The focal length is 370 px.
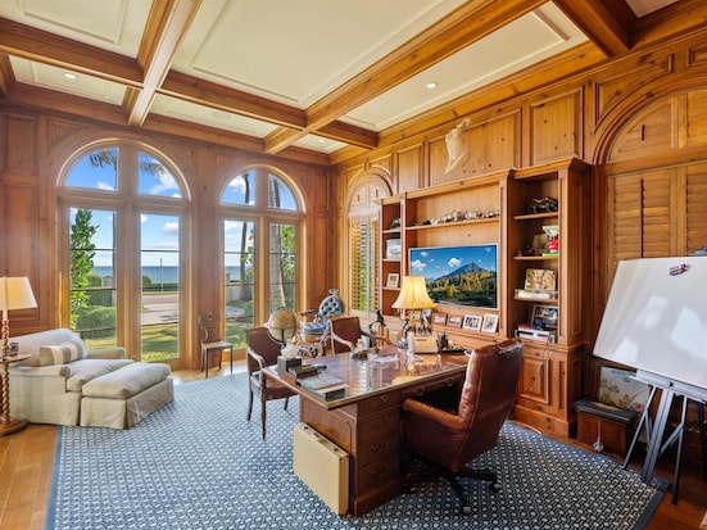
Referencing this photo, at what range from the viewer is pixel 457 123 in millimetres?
4631

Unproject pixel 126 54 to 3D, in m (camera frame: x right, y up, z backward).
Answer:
(-2.12, 1.96, -3.37)

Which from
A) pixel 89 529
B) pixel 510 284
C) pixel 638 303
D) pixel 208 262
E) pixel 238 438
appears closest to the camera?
pixel 89 529

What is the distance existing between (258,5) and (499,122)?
2.79m

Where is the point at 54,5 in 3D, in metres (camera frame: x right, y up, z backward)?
(-2.27, 1.96, -2.71)

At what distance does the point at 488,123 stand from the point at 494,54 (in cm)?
96

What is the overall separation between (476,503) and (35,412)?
12.9 ft

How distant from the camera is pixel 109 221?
480cm

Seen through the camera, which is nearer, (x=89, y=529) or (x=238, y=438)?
(x=89, y=529)

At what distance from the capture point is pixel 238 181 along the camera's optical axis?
582 cm

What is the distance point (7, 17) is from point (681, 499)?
6.04 metres

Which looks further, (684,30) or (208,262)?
(208,262)

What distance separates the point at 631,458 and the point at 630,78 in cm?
316

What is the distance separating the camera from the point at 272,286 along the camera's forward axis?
6175 mm

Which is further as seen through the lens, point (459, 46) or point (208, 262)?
point (208, 262)

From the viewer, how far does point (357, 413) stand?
2286mm

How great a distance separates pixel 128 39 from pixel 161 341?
12.2 feet

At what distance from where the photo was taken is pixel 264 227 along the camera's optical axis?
605 centimetres

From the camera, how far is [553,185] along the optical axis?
3.81 metres

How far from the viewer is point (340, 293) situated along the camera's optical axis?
646cm

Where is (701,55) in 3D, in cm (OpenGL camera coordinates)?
(266, 161, -295)

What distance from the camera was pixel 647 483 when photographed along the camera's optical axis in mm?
2658

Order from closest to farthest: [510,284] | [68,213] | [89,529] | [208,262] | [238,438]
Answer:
[89,529]
[238,438]
[510,284]
[68,213]
[208,262]
